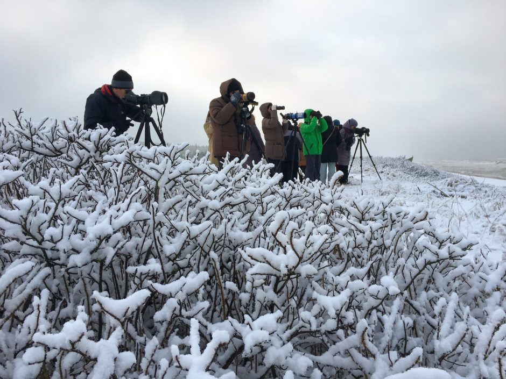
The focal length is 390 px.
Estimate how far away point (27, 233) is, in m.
1.858
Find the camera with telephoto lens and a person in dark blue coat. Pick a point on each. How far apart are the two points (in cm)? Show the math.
Camera with telephoto lens: at (146, 99), depth ≈ 425.8 cm
Person in dark blue coat: at (112, 105), depth ≈ 442.5 cm
Difference in the image plane ≈ 44.3 cm
Depth difference = 442.5 − 425.8 = 16.7 cm
Straight-line distance = √(difference in the image plane² + depth difference²) = √(44.3² + 16.7²) = 47.3 cm
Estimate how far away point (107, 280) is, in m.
2.064
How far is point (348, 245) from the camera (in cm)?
225.3
